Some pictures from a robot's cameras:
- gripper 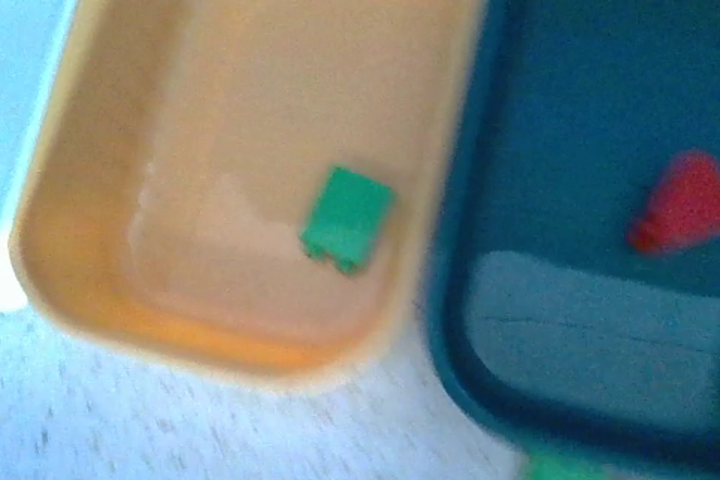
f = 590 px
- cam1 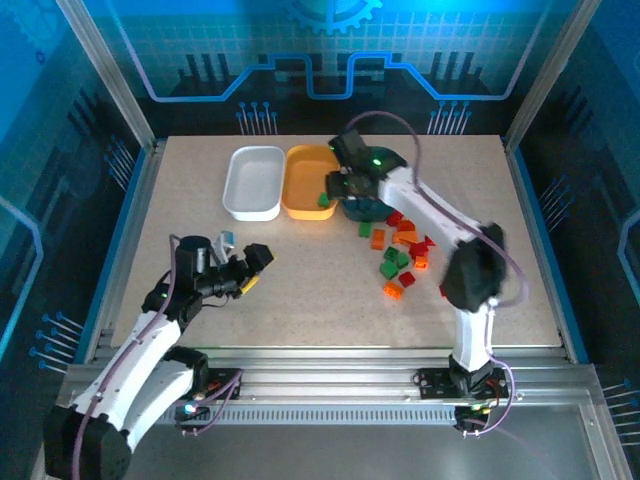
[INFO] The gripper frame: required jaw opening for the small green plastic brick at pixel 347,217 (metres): 0.034
